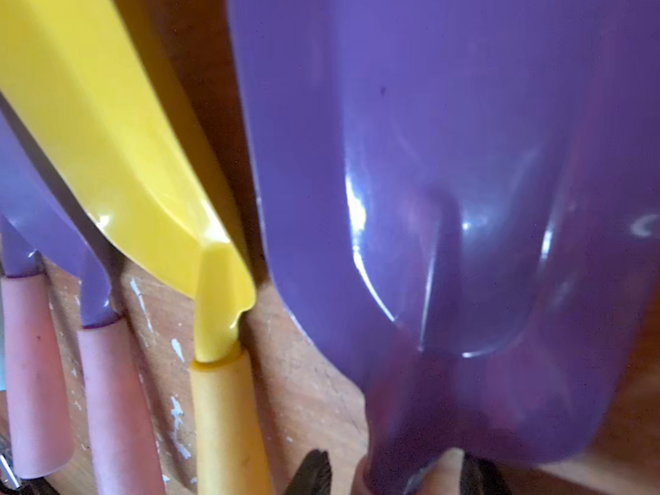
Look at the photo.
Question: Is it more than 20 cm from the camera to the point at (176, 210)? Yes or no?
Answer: no

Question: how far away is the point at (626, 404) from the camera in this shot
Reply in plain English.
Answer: About 6.5 cm from the camera.

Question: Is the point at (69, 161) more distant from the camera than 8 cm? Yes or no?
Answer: yes

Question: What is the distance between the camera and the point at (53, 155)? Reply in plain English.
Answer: I'd estimate 12.6 cm.

